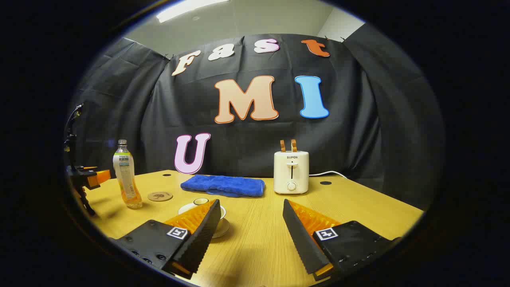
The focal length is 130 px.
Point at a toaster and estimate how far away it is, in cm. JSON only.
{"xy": [291, 172], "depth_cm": 43.5}
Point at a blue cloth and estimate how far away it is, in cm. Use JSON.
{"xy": [223, 185], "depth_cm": 46.6}
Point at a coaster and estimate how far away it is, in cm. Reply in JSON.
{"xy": [159, 196], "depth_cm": 33.7}
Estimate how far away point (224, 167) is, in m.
0.818
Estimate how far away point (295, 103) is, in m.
0.681
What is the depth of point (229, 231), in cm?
22.2
